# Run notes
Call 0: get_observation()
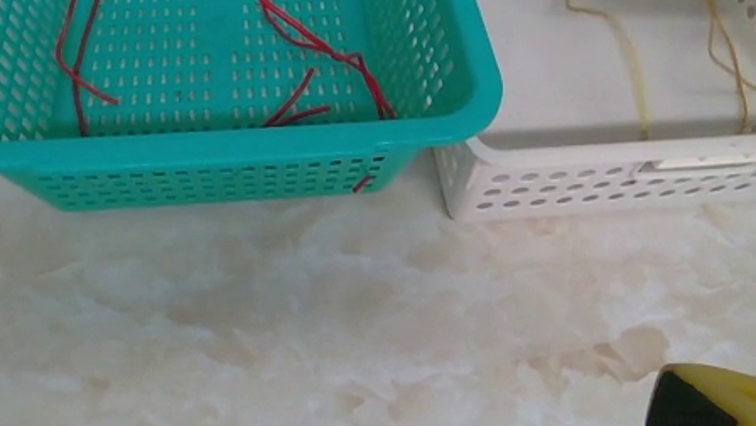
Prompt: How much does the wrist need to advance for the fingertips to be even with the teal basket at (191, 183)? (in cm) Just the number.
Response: 22.3

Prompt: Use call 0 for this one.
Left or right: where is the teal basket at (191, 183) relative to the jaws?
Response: left

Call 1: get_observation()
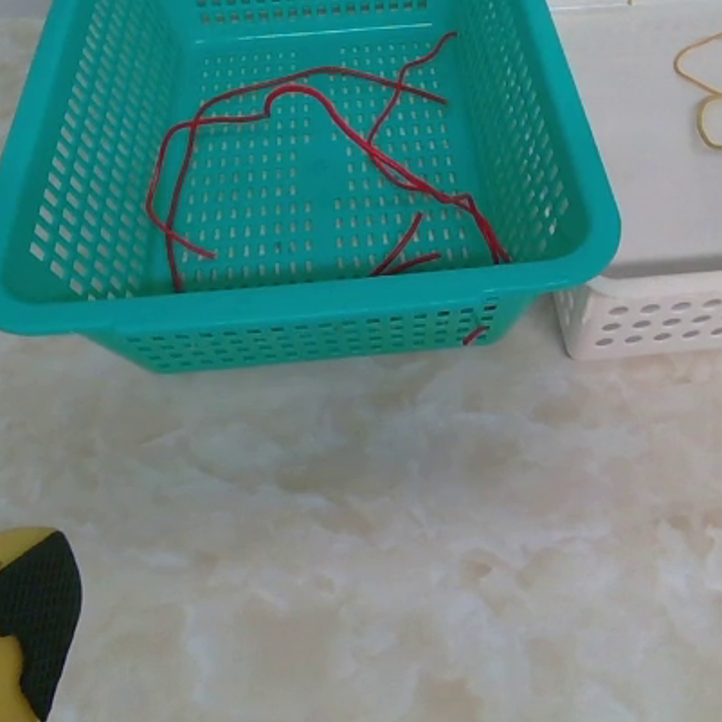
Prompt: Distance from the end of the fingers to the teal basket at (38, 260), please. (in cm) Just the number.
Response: 27.2

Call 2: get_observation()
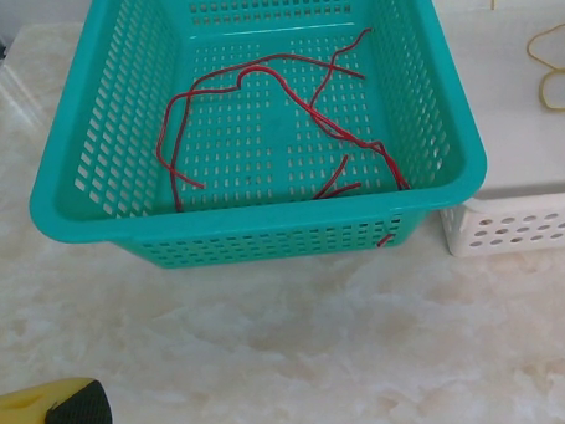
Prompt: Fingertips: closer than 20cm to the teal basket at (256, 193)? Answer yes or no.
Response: No.

